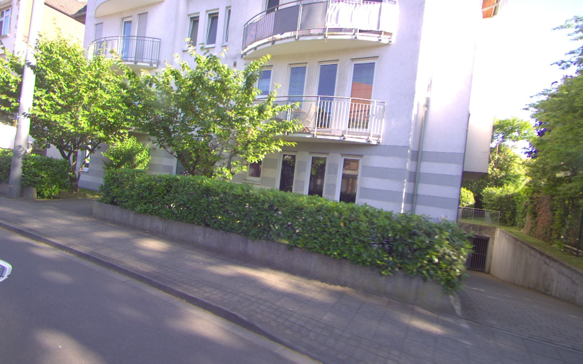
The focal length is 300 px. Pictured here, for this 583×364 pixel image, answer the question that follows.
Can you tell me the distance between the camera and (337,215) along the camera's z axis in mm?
4595

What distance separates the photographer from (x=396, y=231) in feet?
13.8

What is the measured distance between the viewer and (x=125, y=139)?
13.6 m

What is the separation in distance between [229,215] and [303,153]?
4.52m

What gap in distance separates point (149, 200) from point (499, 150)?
103 ft

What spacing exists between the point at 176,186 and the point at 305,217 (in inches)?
115

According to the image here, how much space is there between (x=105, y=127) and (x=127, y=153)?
111 centimetres

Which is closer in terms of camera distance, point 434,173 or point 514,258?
point 434,173

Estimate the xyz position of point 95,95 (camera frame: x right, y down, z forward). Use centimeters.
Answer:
(-682, -317, 1037)

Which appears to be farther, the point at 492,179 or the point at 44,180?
the point at 492,179

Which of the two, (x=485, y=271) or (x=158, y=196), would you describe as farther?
(x=485, y=271)

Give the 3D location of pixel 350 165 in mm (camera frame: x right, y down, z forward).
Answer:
(1717, -715, 8920)

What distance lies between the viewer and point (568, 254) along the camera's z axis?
11.0 m

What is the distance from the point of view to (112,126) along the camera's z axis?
1024 cm

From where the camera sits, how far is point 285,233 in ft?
16.2

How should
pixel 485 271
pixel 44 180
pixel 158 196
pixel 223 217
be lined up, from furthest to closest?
1. pixel 485 271
2. pixel 44 180
3. pixel 158 196
4. pixel 223 217

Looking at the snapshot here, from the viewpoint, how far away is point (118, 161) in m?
11.0

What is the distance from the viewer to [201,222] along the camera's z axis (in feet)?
19.0

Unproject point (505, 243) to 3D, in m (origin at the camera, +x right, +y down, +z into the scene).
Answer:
(11.46, 2.78, 16.18)

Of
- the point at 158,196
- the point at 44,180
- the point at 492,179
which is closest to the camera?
the point at 158,196

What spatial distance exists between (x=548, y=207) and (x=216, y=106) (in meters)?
15.6

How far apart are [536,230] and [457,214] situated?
10677 mm

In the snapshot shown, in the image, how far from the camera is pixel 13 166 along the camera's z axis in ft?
28.4
